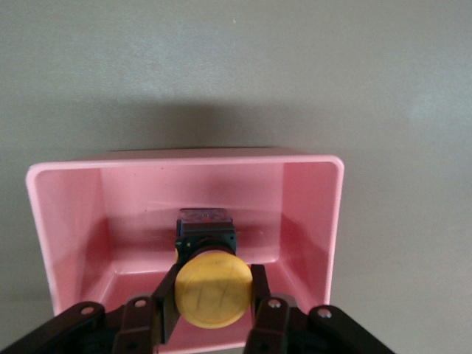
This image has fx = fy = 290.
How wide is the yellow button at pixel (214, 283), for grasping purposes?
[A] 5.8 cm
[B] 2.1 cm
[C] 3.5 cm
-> C
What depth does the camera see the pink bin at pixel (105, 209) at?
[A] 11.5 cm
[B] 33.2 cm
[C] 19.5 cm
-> C
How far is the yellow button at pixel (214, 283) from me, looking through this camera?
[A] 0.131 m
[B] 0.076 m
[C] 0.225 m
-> A
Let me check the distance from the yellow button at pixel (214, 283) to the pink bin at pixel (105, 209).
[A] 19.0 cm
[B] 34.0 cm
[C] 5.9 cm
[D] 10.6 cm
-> D
